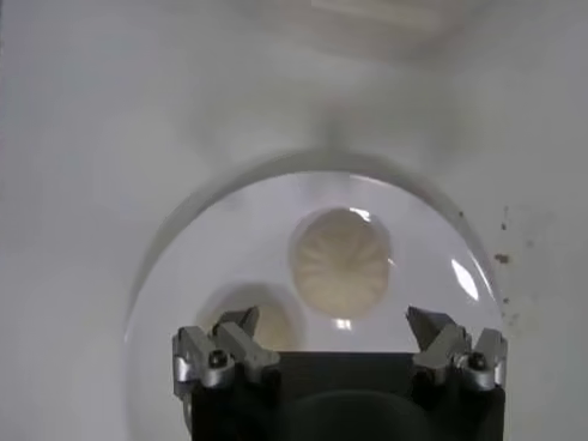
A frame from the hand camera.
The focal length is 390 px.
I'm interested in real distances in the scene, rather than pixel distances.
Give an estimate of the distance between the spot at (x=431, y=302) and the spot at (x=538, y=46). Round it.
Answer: About 27 centimeters
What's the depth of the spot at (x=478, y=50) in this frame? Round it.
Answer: About 36 centimeters
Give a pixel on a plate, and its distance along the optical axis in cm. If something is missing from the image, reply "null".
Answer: (x=192, y=253), 31 centimeters
